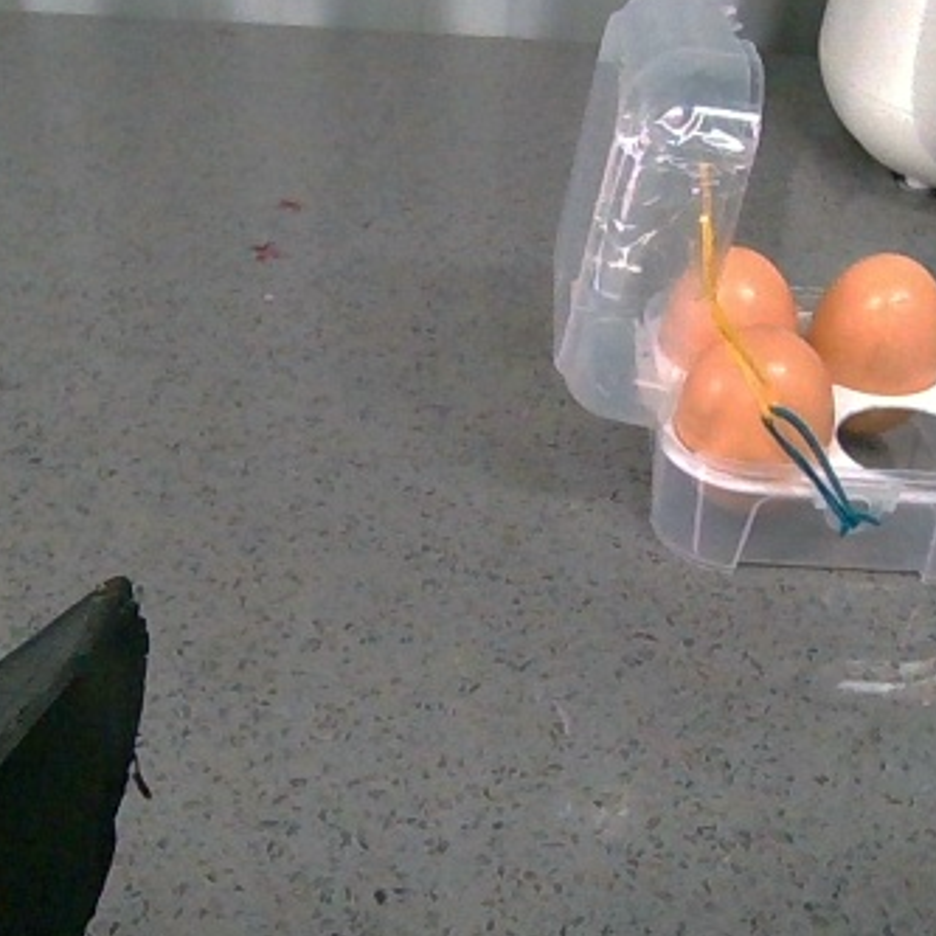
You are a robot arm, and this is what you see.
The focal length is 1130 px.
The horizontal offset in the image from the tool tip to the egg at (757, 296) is 2.6 inches right.
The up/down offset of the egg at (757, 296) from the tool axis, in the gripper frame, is 2.8 inches down.
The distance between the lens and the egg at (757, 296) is 12.8 inches.
